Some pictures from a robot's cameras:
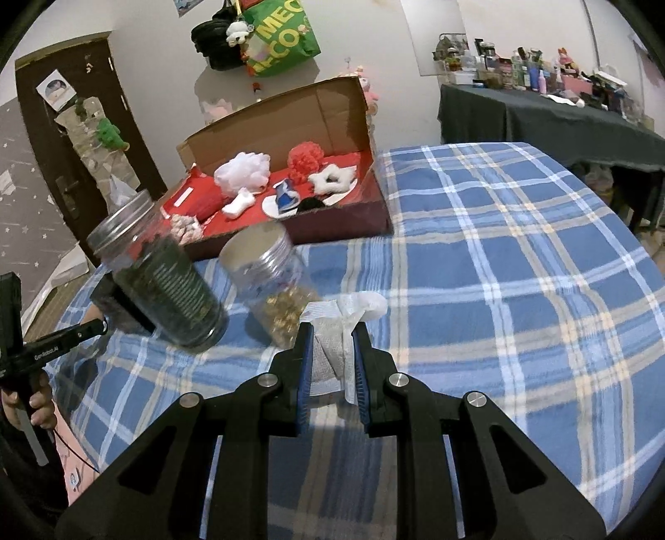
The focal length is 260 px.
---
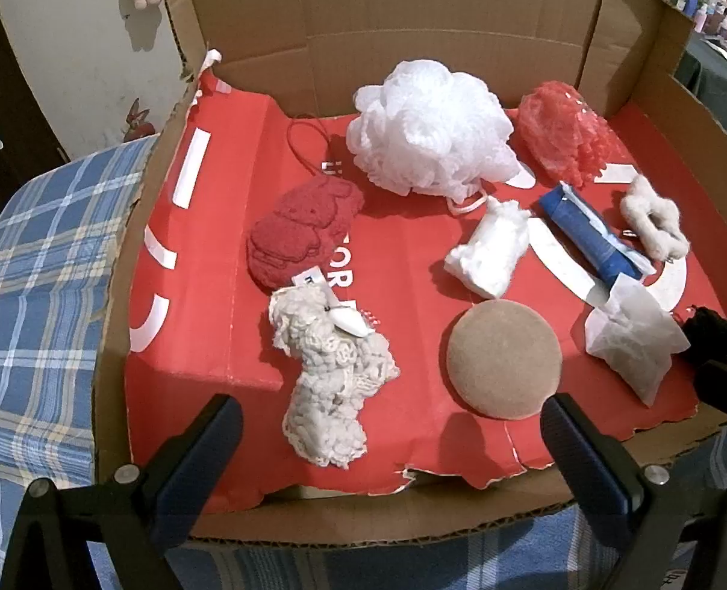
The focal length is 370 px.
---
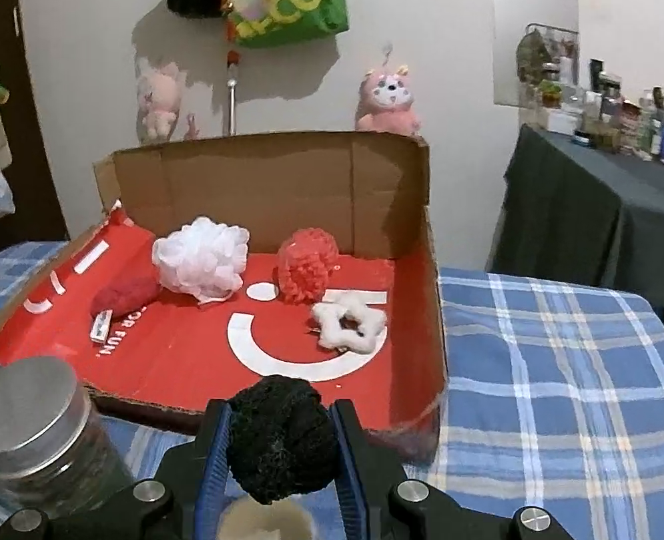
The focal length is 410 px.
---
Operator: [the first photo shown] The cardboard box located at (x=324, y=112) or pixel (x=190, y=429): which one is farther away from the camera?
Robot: cardboard box located at (x=324, y=112)
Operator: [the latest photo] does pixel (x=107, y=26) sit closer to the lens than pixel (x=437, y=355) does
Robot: no
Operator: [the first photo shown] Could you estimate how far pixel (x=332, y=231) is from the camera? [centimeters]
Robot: 22.7
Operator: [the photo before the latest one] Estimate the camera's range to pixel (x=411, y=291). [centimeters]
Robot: 17.9
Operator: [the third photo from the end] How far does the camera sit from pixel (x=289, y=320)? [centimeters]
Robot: 14.8
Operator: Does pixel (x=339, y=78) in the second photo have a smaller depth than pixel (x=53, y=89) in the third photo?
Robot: yes
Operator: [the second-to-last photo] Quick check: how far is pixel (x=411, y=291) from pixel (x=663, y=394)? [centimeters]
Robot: 14.7
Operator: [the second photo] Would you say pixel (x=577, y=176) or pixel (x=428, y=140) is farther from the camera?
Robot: pixel (x=577, y=176)
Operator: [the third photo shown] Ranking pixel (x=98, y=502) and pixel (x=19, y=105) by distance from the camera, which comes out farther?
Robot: pixel (x=19, y=105)
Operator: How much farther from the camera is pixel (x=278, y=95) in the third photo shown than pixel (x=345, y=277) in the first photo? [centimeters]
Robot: 104.3
